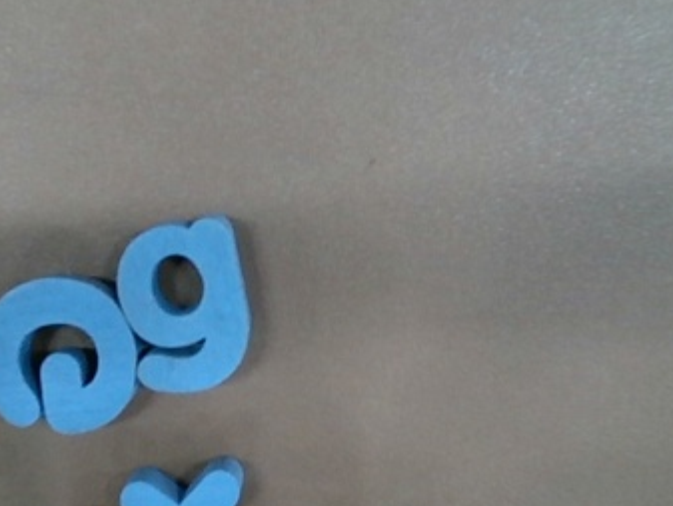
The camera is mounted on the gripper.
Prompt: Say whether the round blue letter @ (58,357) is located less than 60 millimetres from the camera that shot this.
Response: no

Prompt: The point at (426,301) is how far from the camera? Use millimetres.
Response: 156 millimetres or so.

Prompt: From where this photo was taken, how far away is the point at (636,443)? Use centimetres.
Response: 16.1 centimetres or so.

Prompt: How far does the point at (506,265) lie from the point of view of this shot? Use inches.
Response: Roughly 6.2 inches from the viewpoint.

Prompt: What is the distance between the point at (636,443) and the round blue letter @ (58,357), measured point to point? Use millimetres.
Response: Close to 117 millimetres.

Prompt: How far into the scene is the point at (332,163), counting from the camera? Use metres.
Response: Close to 0.153 metres.

